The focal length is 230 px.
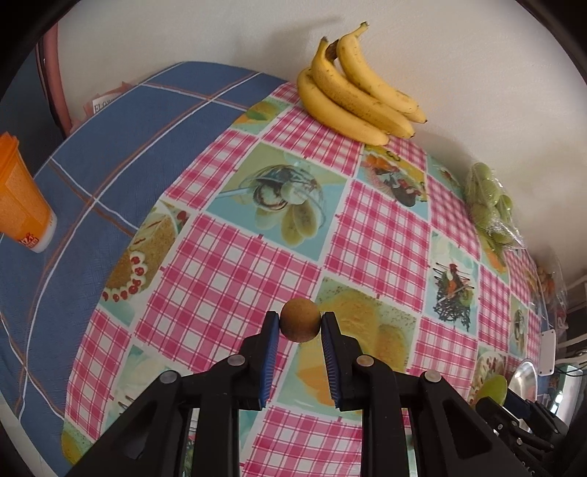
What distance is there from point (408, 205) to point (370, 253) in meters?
0.106

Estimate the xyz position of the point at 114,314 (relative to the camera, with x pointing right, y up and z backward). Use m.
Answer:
(-0.155, -0.047, -0.140)

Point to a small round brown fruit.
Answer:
(300, 320)

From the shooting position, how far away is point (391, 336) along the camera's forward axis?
7.70 inches

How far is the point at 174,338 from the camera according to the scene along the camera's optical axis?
0.150 meters

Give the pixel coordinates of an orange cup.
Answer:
(22, 198)

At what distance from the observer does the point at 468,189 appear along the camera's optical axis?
12.24 inches

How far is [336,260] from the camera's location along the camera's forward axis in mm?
211

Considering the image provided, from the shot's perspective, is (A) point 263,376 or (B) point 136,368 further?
(B) point 136,368

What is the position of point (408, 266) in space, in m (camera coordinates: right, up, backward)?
(0.125, -0.008, -0.232)

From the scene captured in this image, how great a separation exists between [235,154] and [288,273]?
15.0cm

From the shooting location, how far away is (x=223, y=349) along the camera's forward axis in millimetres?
157

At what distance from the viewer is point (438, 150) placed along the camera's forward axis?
345mm

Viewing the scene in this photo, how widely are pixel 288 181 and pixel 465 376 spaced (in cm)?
32.4

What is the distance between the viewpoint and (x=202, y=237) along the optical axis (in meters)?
0.186

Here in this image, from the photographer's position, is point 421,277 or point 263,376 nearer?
point 263,376

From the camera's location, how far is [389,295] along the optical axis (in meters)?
0.212

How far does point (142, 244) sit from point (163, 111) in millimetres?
224

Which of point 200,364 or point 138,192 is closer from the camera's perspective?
point 200,364
